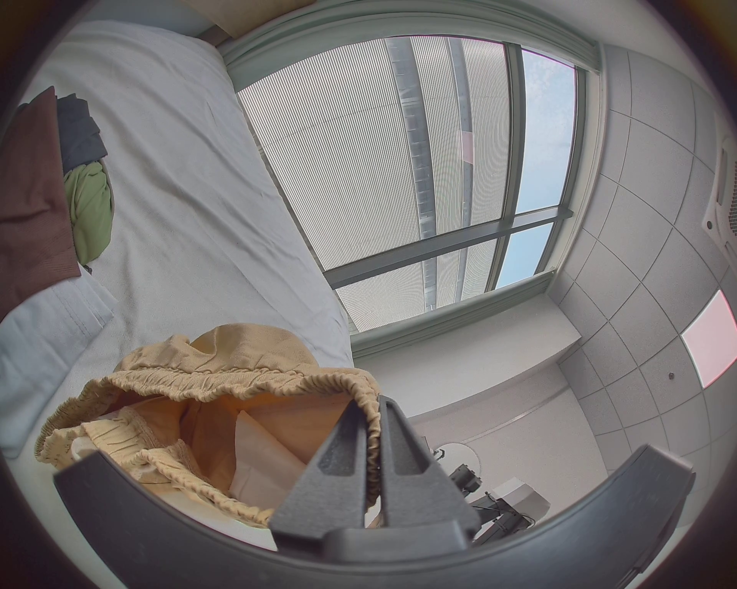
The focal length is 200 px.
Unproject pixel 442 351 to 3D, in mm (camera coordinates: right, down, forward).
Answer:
(825, 629, 2090)

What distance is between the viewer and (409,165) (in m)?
1.112

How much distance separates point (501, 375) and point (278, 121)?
2734 mm

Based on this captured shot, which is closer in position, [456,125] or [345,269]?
[456,125]

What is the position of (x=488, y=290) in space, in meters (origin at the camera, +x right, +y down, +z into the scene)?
(1.379, -0.052, 2.087)

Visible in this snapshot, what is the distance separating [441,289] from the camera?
1896mm

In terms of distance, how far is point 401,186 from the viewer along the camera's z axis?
3.953 feet

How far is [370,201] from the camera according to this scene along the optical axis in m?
1.247

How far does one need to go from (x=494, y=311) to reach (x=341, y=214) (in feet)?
6.676

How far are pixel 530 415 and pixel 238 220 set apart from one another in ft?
10.828

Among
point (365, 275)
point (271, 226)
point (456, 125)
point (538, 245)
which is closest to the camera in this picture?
point (271, 226)

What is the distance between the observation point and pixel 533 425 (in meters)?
1.763

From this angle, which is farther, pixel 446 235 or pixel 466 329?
pixel 466 329

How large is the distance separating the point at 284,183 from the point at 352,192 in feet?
1.394

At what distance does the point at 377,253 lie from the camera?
157.1cm

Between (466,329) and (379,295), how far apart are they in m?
1.200

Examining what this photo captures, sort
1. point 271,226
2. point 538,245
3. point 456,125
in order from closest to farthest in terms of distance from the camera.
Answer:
point 271,226 < point 456,125 < point 538,245

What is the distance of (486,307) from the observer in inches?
80.49

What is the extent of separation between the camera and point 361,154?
101.1 cm

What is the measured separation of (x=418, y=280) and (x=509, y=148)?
4.294ft

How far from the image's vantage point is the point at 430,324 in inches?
78.18

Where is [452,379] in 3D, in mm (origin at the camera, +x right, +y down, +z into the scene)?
(874, 875, 1881)

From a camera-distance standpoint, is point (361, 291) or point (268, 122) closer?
point (268, 122)
